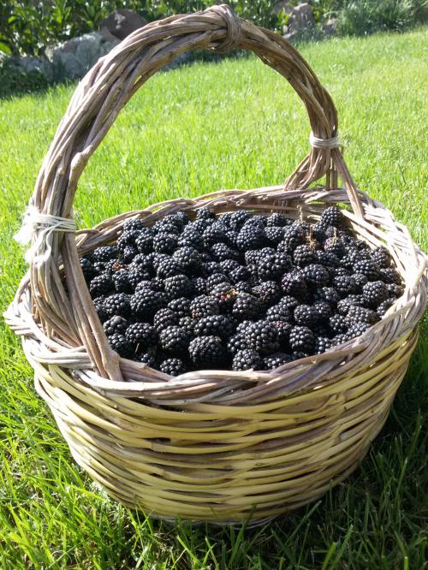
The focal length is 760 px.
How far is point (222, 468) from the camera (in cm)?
44.9
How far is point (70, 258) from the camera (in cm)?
46.1
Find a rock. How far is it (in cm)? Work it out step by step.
Pixel: (121, 23)
Endpoints: (100, 29), (141, 18)
Span in the image = √((141 − 100)² + (29 − 18)²) = 42 px
True span ≈ 15.5 cm
Depth = focal length × true span ÷ span in the image = 760 × 15.5 ÷ 42 = 280.5 cm
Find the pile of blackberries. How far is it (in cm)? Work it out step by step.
Pixel: (237, 288)
Endpoints: (91, 293), (401, 283)
Span in the image = √((401 − 91)² + (293 − 283)²) = 310 px
True span ≈ 22.6 cm
Depth = focal length × true span ÷ span in the image = 760 × 22.6 ÷ 310 = 55.4 cm
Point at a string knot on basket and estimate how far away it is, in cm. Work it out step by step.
Pixel: (44, 234)
Endpoints: (25, 258), (53, 216)
Span in the image = √((53 − 25)² + (258 − 216)²) = 50 px
True span ≈ 3.1 cm
Depth = focal length × true span ÷ span in the image = 760 × 3.1 ÷ 50 = 47.1 cm
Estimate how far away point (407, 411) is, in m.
0.57
